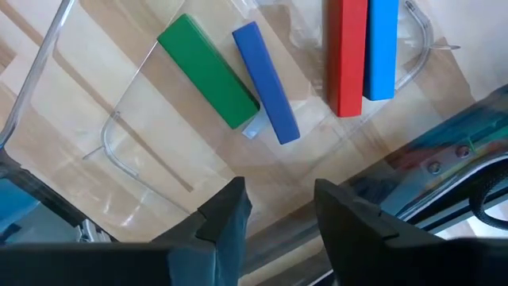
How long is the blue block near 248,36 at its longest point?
3 in
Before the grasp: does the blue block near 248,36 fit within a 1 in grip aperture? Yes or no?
yes
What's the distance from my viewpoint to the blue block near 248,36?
6 in
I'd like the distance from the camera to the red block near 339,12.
6 in
